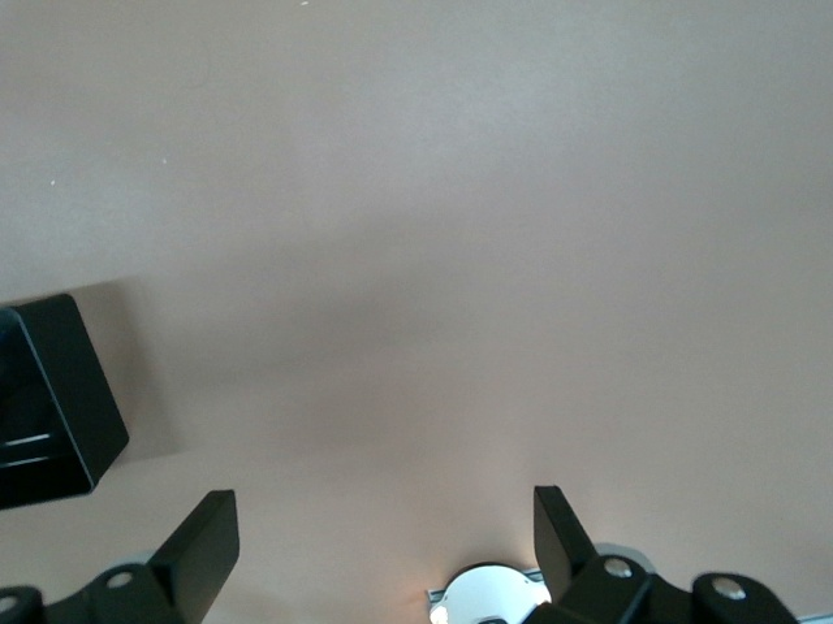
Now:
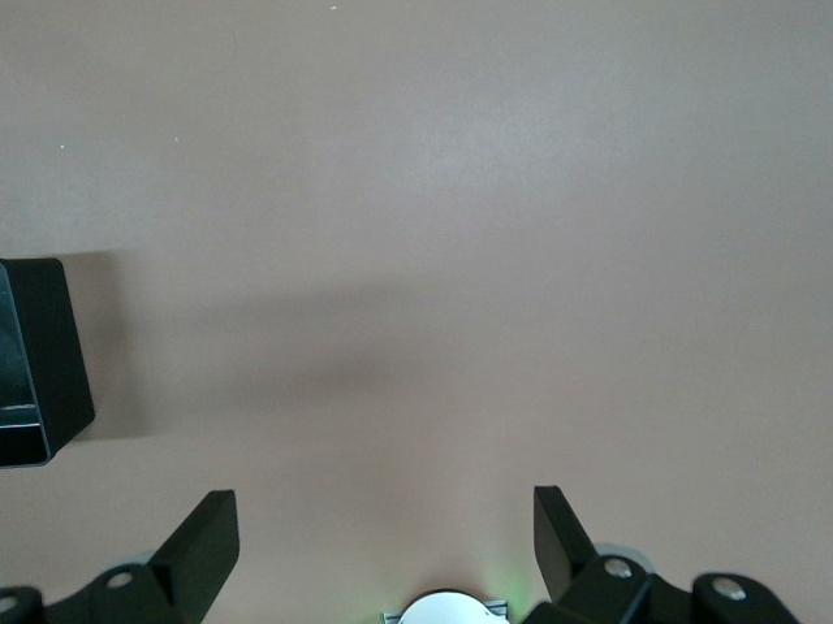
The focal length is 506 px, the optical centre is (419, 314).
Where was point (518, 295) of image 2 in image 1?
[527, 277]
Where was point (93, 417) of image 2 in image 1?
[127, 441]
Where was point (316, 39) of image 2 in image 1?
[291, 39]
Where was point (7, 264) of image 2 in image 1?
[20, 310]
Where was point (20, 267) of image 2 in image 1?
[32, 310]
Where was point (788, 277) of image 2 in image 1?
[804, 227]
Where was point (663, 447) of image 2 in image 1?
[686, 409]
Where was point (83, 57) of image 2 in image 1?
[58, 88]
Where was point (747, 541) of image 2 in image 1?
[776, 489]
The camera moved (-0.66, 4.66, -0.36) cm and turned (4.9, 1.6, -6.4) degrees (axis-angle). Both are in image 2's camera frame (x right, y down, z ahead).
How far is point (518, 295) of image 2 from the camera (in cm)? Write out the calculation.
Same point in image 1: (527, 277)
Lens distortion: small
Corrected for the turn = (527, 277) rotated by (-4.9, -1.6, 6.4) degrees = (513, 332)
Shift in y = 332 − 295 = 37 px
Pixels from centre = 332 − 314 = 18 px
Depth = (focal length × move down − pixels from centre × move ahead) ÷ shift = (506 × 4.66 − 18 × (-0.36)) ÷ 37 = (2357.96 − (-6.48)) ÷ 37 = 2364.44 ÷ 37 = 63.9 cm
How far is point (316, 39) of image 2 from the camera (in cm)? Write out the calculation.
Same point in image 1: (291, 39)
Lens distortion: small
Corrected for the turn = (291, 39) rotated by (-4.9, -1.6, 6.4) degrees = (310, 78)
Shift in y = 78 − 39 = 39 px
Pixels from centre = 78 − 314 = -236 px
Depth = (focal length × move down − pixels from centre × move ahead) ÷ shift = (506 × 4.66 − (-236) × (-0.36)) ÷ 39 = (2357.96 − 84.96) ÷ 39 = 2273 ÷ 39 = 58.3 cm
